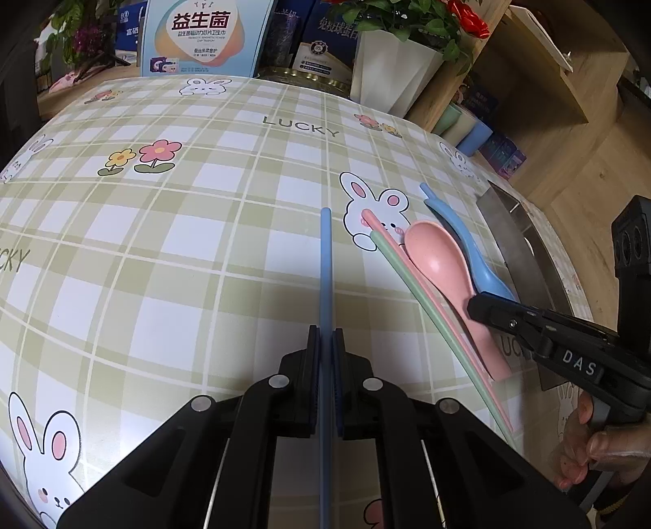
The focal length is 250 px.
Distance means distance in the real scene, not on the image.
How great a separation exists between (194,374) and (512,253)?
1.085ft

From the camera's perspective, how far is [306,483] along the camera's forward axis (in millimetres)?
87

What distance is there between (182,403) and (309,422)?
68 millimetres

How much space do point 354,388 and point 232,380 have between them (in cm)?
6.2

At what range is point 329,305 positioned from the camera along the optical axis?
145 mm

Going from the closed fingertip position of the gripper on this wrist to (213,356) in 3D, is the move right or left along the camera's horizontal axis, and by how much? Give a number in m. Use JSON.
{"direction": "left", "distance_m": 0.053}

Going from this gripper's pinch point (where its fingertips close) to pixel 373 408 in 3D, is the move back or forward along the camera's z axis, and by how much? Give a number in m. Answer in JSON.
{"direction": "back", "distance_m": 0.059}

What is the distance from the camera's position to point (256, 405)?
2.61 inches

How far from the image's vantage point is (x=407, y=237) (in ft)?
0.614

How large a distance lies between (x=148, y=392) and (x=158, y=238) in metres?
0.091

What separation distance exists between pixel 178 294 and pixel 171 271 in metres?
0.015

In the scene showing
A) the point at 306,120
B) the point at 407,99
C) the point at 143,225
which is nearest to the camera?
the point at 143,225

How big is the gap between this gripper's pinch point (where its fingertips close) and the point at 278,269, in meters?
0.047

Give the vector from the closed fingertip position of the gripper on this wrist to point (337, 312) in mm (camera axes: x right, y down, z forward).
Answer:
(8, -10, 14)

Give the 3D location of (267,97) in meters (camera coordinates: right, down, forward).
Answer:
(-0.081, -0.248, 0.289)

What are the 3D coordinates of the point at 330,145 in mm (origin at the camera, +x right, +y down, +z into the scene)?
(8, -137, 251)

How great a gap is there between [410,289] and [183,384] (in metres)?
0.155

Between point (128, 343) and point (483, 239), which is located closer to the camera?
point (128, 343)

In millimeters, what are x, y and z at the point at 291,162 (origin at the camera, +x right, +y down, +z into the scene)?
(-29, -98, 211)

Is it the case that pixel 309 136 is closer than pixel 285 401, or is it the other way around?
pixel 285 401

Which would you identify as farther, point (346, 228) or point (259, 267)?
point (346, 228)

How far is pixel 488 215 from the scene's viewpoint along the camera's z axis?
0.935 feet

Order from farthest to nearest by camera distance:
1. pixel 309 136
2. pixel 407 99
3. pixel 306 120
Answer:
pixel 407 99 > pixel 306 120 > pixel 309 136

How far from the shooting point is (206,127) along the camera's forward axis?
0.680ft

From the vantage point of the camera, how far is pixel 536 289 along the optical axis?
200 millimetres

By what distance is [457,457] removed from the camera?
4.3 centimetres

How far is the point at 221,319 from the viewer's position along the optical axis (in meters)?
0.120
